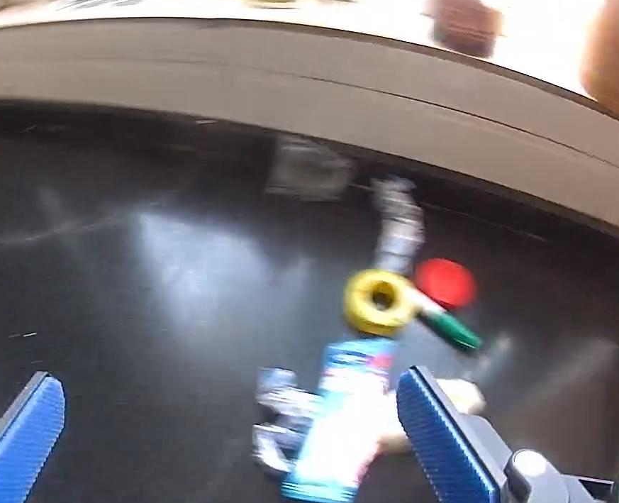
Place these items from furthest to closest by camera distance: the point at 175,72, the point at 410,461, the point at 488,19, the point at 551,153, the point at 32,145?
1. the point at 32,145
2. the point at 175,72
3. the point at 551,153
4. the point at 488,19
5. the point at 410,461

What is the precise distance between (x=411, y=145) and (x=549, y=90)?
0.518ft

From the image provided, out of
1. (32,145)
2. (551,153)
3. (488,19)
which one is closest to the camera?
(488,19)

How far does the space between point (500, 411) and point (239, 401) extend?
0.715 ft

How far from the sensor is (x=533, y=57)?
1.194ft

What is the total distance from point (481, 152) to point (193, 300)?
0.317 meters

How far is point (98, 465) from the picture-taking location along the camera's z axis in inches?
10.86

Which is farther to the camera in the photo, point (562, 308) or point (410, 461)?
point (562, 308)

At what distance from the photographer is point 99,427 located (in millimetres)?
295

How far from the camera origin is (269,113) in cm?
45.8

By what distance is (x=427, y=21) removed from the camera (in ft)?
1.256

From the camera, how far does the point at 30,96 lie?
1.701 ft

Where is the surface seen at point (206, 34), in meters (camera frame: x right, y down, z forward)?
(-0.097, -0.223, 0.399)

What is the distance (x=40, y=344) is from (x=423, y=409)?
357mm

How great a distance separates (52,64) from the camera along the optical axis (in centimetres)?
46.9

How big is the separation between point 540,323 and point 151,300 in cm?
36.9

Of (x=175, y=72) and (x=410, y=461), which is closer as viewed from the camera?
(x=410, y=461)

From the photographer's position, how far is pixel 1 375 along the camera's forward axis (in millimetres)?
308

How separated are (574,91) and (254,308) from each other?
36.0 centimetres

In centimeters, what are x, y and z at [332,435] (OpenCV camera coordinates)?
(1.8, 11.9, 26.8)

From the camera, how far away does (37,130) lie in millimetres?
536

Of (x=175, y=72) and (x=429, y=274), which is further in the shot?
(x=175, y=72)

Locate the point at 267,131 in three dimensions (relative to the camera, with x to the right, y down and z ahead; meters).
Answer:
(-0.044, -0.133, 0.471)
